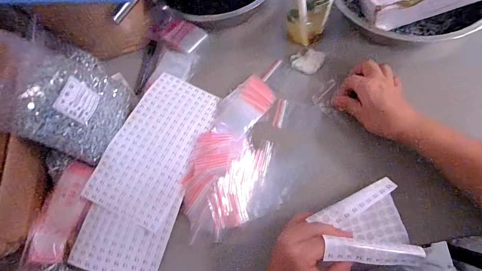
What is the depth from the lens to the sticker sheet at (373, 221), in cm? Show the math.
Edges: (309, 222), (397, 185)
True size parallel to the image plane ≈ 11.7 cm
Size in pixels = √((397 − 309)² + (222 − 185)²) = 95 px
Focal length ≈ 280 px
Depth = focal length × true size / size in pixels = 280 × 11.7 / 95 = 34.5 cm
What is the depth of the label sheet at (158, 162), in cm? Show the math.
Edges: (183, 81), (119, 215)
True size parallel to the image plane ≈ 22.7 cm
Size in pixels = √((183 − 119)² + (215 − 81)²) = 148 px
Depth = focal length × true size / size in pixels = 280 × 22.7 / 148 = 42.9 cm
